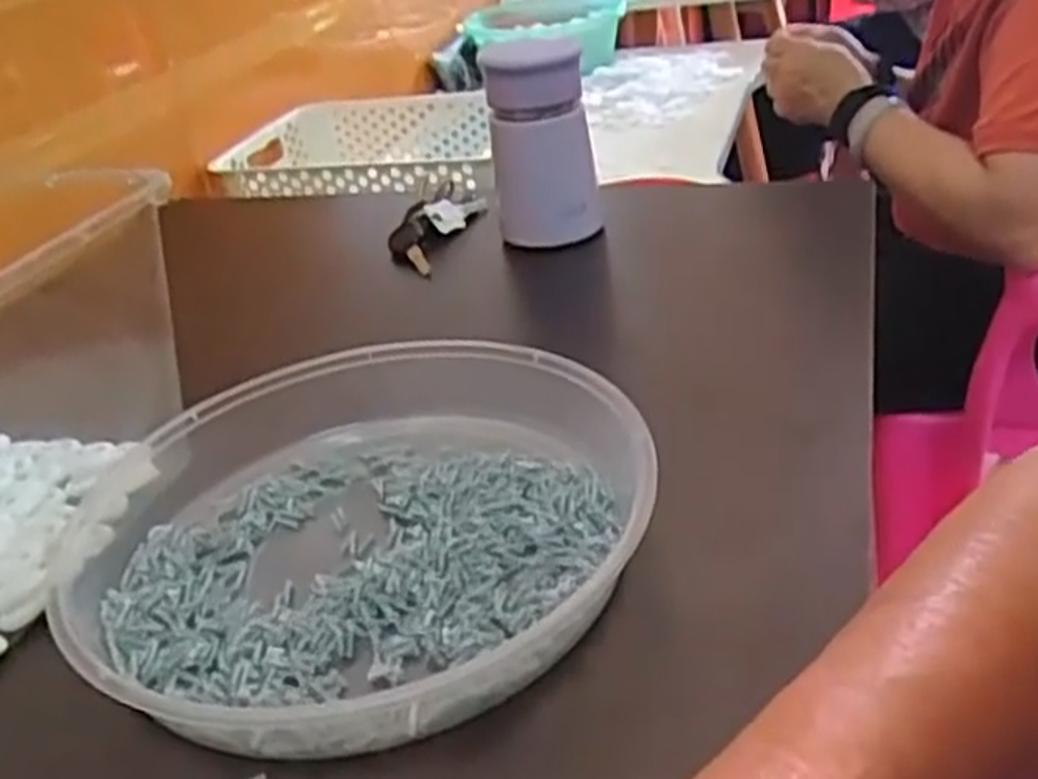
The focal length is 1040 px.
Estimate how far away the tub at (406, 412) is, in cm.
43.7
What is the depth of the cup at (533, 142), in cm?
71.1
